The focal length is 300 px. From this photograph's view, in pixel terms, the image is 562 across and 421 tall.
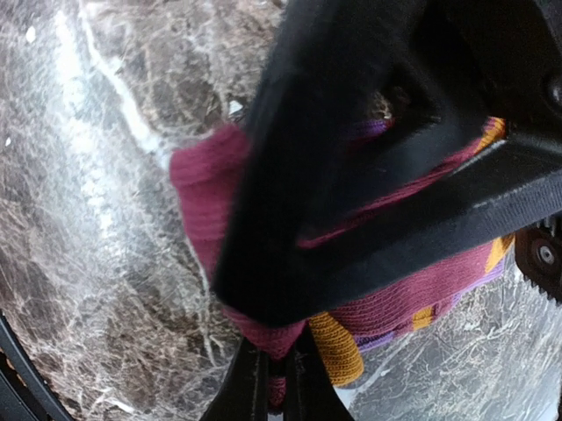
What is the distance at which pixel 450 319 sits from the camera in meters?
0.127

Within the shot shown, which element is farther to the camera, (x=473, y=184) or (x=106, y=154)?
(x=106, y=154)

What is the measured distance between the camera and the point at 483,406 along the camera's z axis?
17.2cm

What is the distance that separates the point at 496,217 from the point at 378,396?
4.98 inches

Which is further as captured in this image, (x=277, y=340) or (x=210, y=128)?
(x=210, y=128)

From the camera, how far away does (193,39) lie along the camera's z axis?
0.076m

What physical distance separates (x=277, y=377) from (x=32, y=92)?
10.4cm

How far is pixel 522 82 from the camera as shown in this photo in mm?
32

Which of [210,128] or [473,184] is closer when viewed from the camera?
[473,184]

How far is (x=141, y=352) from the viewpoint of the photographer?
87 millimetres

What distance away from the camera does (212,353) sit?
0.310 feet

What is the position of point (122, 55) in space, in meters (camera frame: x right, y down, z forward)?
(-0.043, -0.045, 0.071)

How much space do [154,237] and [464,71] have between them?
8.7 centimetres

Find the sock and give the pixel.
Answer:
(200,197)

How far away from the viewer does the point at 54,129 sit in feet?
0.227

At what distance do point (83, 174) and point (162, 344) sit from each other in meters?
0.059

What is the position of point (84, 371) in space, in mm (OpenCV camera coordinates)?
(-67, 57, 83)

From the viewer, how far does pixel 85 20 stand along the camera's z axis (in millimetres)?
65
